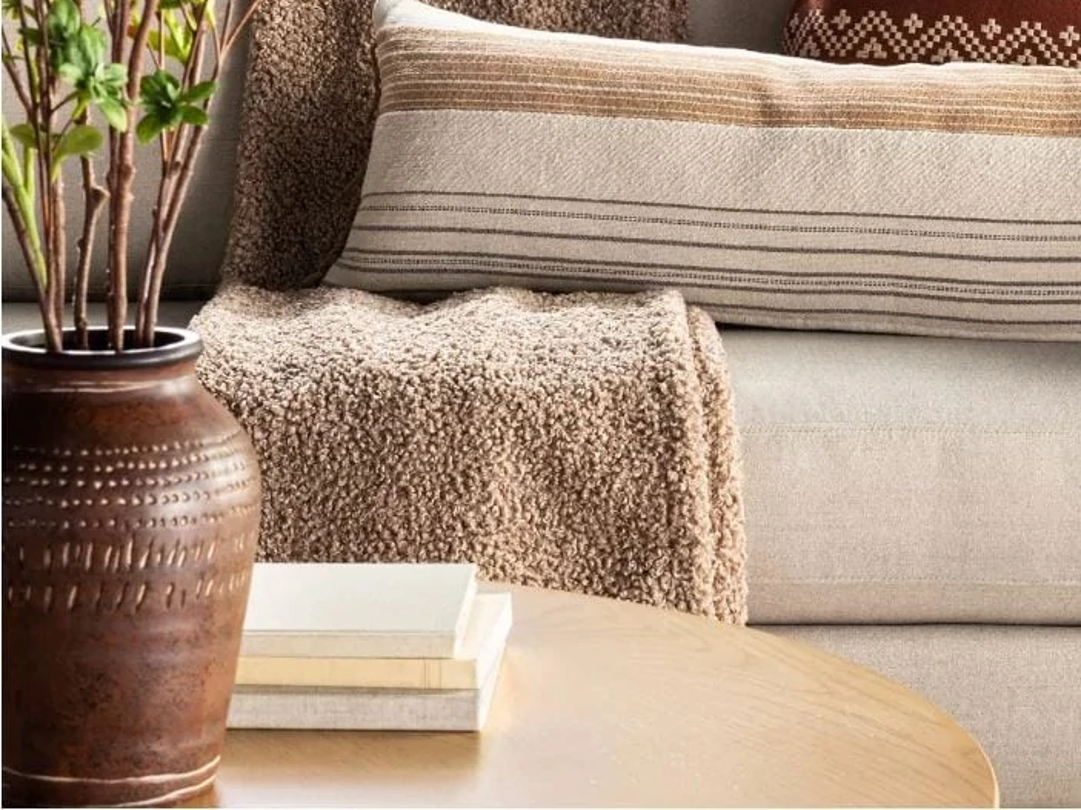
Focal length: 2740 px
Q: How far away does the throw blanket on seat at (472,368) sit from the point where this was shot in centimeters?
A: 278 centimeters.
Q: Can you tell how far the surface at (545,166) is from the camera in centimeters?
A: 322 centimeters.
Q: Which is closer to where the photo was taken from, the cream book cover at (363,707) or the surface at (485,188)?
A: The cream book cover at (363,707).
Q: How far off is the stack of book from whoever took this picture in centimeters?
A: 195 centimeters.
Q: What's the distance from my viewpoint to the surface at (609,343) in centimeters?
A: 286 centimeters.
